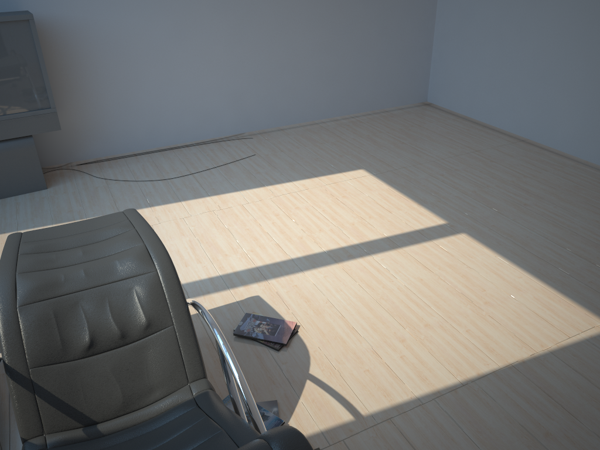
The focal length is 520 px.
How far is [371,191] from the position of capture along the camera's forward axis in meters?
4.51

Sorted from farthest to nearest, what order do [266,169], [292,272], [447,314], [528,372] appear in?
[266,169]
[292,272]
[447,314]
[528,372]

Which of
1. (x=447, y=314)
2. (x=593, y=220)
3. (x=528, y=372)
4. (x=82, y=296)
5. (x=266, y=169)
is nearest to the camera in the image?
(x=82, y=296)

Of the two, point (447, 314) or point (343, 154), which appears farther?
point (343, 154)

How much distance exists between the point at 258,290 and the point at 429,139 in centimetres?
321

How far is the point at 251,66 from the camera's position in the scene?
5523 mm

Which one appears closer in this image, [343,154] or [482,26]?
[343,154]

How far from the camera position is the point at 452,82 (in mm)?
6301

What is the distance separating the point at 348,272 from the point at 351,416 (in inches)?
46.5

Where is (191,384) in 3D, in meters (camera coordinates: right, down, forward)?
(-0.43, 0.64, 2.09)

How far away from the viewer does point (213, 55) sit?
17.4ft

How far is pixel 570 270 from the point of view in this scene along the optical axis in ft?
11.1

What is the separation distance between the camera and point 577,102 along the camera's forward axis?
487 centimetres

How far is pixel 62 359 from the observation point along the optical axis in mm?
2016

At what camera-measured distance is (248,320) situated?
2.96 meters

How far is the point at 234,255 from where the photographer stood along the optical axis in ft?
11.9

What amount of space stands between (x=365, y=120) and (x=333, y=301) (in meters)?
3.58

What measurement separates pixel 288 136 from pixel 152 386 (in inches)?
161

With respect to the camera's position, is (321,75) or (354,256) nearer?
(354,256)

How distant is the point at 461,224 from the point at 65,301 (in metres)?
2.88

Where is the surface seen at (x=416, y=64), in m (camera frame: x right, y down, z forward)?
(1.45, -2.00, 6.46)

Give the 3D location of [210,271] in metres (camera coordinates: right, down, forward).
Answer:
(-0.60, 0.31, 3.46)

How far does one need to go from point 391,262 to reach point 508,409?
4.30 feet
